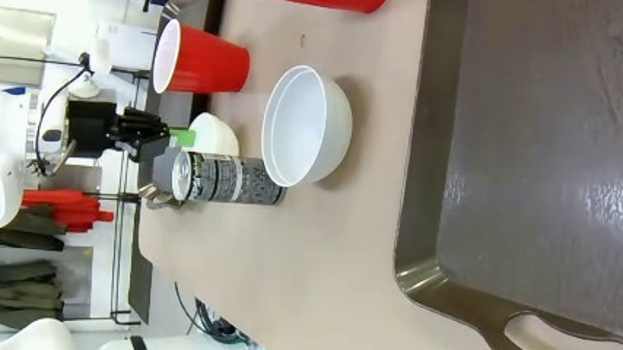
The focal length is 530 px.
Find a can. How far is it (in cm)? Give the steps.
Location: (204, 177)
Edge pixels: (227, 201), (230, 156)
Apparent size = √((230 − 227)² + (201 − 156)²) = 45 px
True size ≈ 4.7 cm
Depth = focal length × true size / apparent size = 530 × 4.7 / 45 = 55.4 cm
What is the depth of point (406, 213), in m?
0.387
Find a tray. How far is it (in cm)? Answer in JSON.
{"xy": [609, 169], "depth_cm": 28.2}
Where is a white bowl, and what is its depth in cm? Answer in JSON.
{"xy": [308, 114], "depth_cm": 52.7}
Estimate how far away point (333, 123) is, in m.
0.441
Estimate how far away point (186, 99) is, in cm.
86.0
